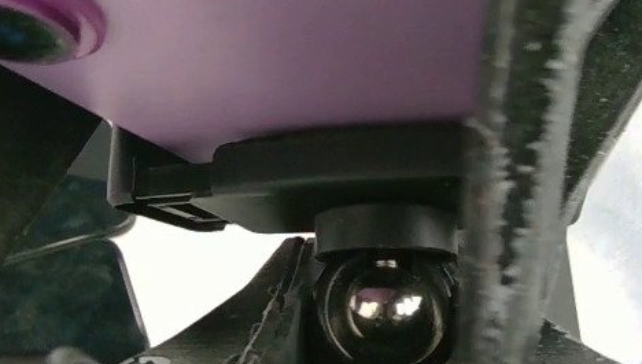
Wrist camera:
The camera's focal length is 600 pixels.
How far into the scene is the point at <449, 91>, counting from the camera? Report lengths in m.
0.089 meters.

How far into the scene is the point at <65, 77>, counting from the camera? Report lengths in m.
0.096 meters.

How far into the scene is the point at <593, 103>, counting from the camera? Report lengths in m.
0.080 meters.

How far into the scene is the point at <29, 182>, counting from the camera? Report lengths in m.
0.103 meters.

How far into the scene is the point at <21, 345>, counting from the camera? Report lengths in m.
0.281 meters.

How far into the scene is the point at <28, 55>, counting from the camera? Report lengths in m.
0.085 meters.

